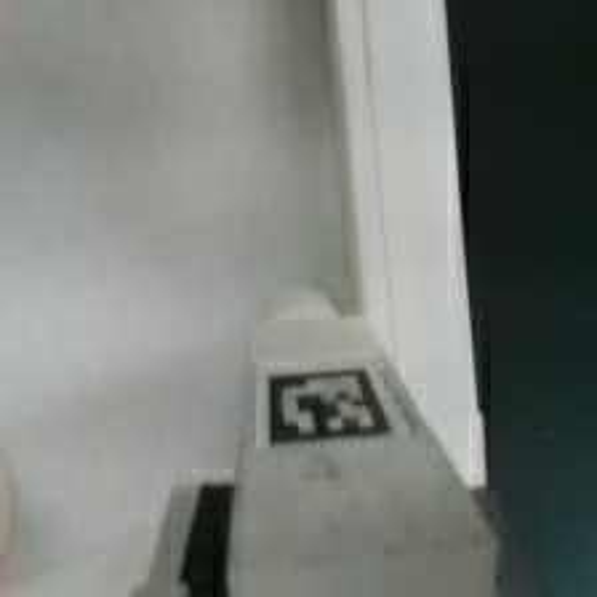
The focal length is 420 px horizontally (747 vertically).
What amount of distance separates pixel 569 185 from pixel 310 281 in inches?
3.48

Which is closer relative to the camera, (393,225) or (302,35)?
(393,225)

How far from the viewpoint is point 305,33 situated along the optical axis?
0.133m

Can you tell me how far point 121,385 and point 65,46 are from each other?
0.062 meters

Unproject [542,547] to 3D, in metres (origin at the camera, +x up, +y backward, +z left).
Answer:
(-0.051, -0.152, -0.086)

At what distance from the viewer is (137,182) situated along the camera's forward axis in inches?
5.27

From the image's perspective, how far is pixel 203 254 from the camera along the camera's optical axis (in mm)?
137

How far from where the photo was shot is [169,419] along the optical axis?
0.463ft

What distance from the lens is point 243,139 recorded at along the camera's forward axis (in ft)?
0.442

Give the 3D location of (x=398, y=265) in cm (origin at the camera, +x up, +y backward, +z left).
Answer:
(0.4, -11.3, -2.6)

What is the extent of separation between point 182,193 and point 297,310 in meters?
0.043

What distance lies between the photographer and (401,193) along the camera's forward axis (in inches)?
4.37

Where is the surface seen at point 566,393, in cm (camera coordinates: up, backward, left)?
(-1.9, -14.7, -9.2)

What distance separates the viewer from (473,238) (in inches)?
5.55

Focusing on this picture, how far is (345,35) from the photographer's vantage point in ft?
0.355

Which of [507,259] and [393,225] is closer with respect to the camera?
[393,225]

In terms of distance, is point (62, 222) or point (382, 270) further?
point (62, 222)

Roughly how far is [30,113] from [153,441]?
69mm

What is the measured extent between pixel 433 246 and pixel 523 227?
49mm

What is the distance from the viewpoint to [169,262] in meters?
0.137

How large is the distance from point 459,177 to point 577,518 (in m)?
0.083
